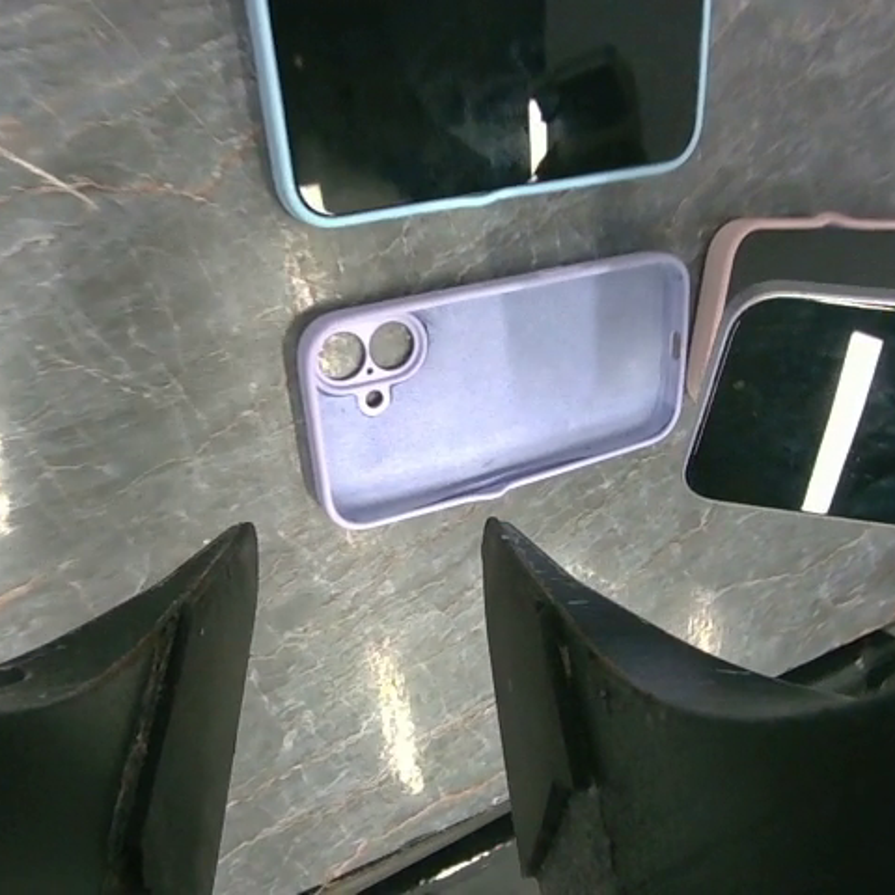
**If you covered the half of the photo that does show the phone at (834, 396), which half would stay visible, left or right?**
left

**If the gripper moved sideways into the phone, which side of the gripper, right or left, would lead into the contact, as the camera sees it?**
right

